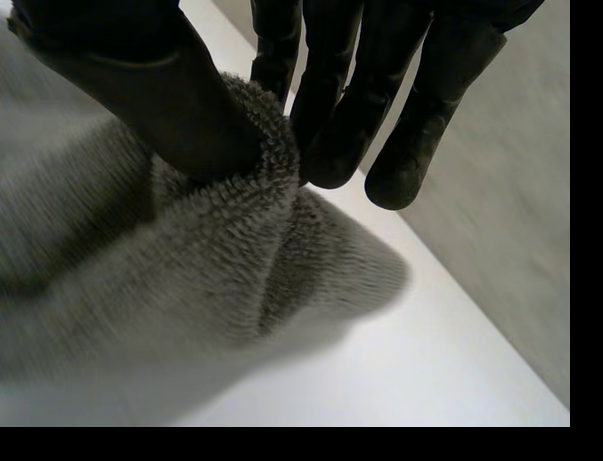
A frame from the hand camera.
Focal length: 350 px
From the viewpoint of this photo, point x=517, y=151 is 51.7 cm away.
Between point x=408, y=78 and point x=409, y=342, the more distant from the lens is point x=408, y=78.
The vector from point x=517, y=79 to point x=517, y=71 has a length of 1.1 cm.
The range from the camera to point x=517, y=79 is 50.4 cm.
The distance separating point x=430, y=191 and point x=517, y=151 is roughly 13.7 cm.
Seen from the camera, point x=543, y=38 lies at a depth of 48.2 cm.
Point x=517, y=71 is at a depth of 50.3 cm.
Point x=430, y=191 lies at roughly 59.2 cm from the camera.
